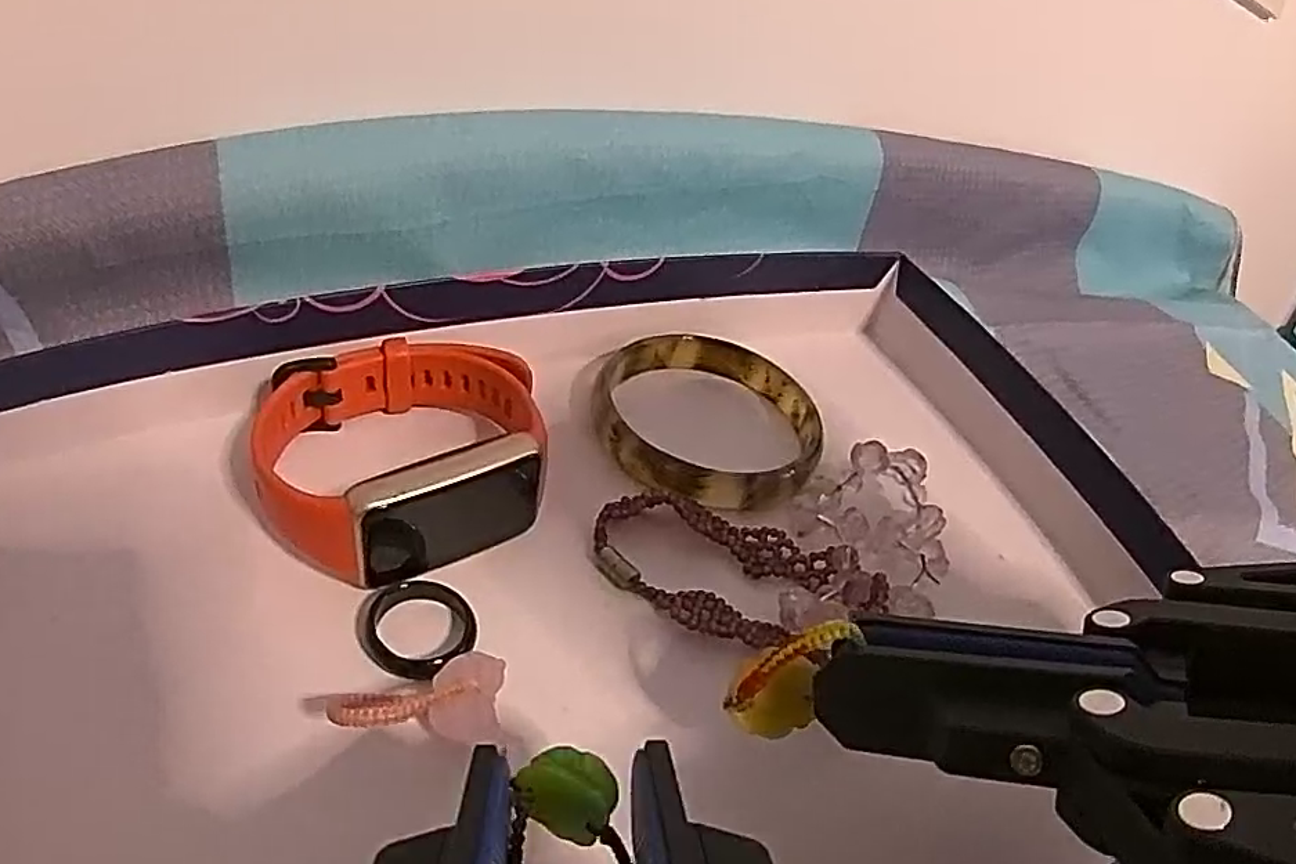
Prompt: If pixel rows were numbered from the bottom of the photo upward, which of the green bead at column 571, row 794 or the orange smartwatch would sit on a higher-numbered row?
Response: The orange smartwatch.

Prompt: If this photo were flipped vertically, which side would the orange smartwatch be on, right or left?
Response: Left.

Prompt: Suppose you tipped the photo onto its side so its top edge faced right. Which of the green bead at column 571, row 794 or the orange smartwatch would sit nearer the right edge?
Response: The orange smartwatch.

